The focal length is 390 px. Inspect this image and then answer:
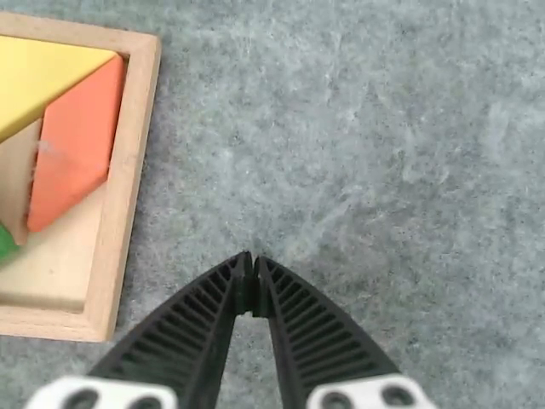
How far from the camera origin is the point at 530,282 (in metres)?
0.170

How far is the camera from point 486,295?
6.62 inches

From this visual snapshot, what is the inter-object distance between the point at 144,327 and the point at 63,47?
0.405 ft

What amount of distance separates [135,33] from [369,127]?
108 millimetres

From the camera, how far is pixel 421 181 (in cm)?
17.3

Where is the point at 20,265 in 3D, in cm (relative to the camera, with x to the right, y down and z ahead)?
(-9.5, 2.5, 14.9)

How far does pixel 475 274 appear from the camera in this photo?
0.555ft

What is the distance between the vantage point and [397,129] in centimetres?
17.6

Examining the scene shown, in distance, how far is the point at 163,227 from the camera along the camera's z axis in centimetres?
16.0

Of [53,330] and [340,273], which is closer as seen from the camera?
[53,330]

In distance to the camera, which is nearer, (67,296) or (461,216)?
(67,296)

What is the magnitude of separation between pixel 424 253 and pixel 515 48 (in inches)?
4.43

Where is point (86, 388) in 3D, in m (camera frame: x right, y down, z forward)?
(-0.034, 0.035, 0.072)

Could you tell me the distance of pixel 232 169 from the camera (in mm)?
167

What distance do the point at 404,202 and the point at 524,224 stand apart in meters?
0.056

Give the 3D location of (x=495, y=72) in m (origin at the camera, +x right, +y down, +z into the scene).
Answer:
(0.108, -0.061, 0.186)

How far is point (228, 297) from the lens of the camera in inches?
4.28

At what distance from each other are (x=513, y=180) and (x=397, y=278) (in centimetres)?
7.2

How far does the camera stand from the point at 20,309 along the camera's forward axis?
5.60 inches
